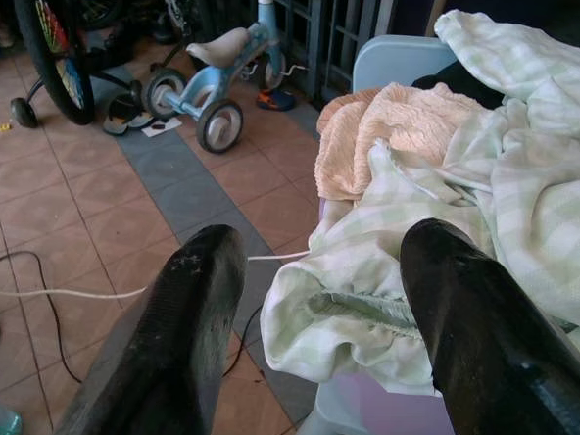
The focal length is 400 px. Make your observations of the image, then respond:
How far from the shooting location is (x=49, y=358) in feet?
2.87

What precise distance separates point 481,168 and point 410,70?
0.776 feet

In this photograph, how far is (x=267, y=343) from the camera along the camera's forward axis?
0.23 m

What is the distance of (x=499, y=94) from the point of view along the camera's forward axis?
37.0 cm

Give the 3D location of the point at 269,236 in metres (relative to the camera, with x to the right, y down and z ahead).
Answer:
(-0.053, 0.052, 1.071)

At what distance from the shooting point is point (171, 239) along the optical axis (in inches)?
41.83

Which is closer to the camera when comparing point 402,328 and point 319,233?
point 402,328

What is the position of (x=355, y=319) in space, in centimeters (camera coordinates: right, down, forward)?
(3.4, 5.4, 20.7)

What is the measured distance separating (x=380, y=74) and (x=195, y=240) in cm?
43.9

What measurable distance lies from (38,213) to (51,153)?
0.827 feet

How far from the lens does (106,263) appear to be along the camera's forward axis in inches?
40.04

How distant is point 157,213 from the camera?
1119 millimetres

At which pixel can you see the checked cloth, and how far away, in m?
(356, 312), 0.214 m

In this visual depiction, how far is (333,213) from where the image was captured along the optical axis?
0.30m

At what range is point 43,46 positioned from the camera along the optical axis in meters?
1.10

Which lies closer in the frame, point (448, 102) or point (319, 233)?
point (319, 233)

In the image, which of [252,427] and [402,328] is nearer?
[402,328]

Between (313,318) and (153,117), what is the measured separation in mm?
1304
